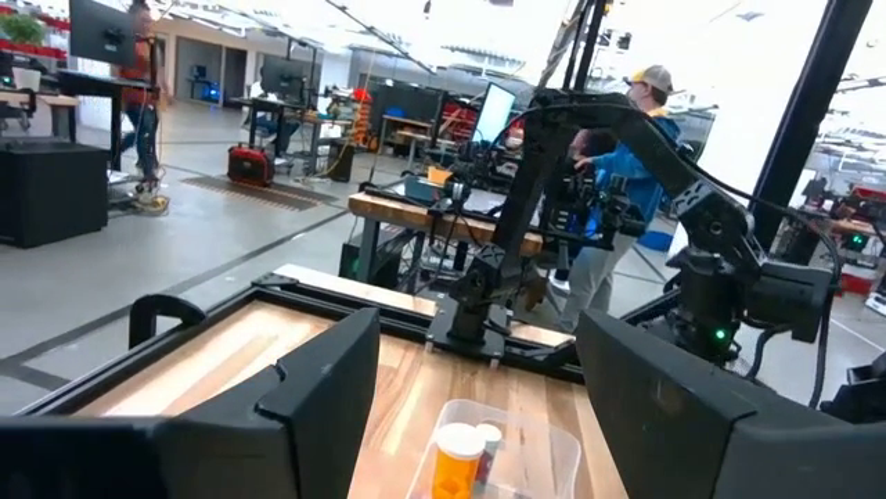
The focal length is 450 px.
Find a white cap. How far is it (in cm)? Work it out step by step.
Location: (460, 438)
Endpoints: (436, 441), (485, 441)
Apparent size = 485 - 436 = 49 px
Real size ≈ 4.6 cm
Distance = focal length × real size / apparent size = 450 × 4.6 / 49 = 42.2 cm
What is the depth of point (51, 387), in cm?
169.5
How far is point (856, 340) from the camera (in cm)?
380.1
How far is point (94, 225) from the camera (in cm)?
316.3
